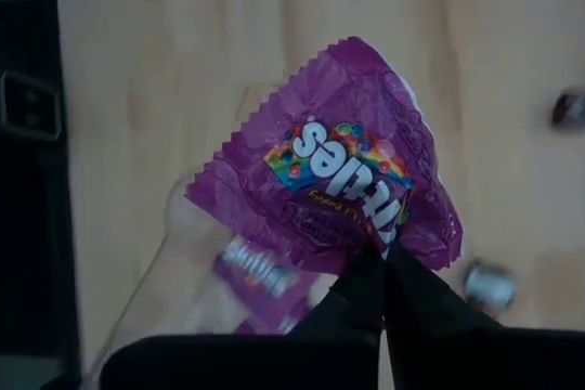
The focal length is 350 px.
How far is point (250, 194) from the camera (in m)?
0.107
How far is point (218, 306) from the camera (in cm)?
28.9
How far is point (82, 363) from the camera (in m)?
0.295
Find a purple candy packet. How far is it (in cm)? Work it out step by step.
Position in the image: (319, 183)
Endpoints: (284, 256), (422, 118)
Size in pixels = sqrt((422 - 284)^2 + (256 - 118)^2) = 195 px
Real size: about 5.9 cm
Depth = focal length * real size / size in pixels = 350 * 5.9 / 195 = 10.6 cm
